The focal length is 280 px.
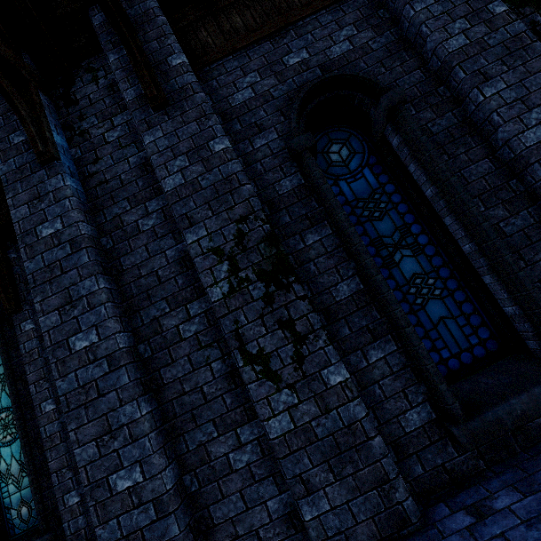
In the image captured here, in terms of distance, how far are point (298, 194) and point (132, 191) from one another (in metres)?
2.22

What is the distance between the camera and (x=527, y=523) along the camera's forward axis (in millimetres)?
2077

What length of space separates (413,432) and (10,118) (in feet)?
21.0

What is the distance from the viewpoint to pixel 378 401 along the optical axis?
2990mm

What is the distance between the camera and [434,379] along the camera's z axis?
8.97 ft

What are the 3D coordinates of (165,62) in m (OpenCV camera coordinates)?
(-1.42, -2.82, 3.88)

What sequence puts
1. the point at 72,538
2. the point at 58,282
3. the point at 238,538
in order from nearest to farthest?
the point at 238,538 → the point at 58,282 → the point at 72,538

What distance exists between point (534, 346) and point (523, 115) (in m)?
2.56

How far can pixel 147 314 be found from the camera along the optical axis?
11.4ft

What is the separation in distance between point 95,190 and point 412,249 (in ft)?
14.3

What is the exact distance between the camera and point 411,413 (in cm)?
293

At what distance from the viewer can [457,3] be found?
141 inches

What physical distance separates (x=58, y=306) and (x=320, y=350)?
3.01 metres

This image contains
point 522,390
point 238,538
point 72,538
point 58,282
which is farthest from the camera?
point 72,538

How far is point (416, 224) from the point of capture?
149 inches

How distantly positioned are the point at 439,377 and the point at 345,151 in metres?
3.15

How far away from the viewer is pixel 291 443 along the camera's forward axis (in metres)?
2.74

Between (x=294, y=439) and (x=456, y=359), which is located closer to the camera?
(x=294, y=439)

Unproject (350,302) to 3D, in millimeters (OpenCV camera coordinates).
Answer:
(917, 366, 3235)

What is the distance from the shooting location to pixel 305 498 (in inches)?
104

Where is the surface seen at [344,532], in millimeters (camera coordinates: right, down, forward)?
(666, 2357, 2545)

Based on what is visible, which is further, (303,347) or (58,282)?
(58,282)

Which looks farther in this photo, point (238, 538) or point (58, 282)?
point (58, 282)
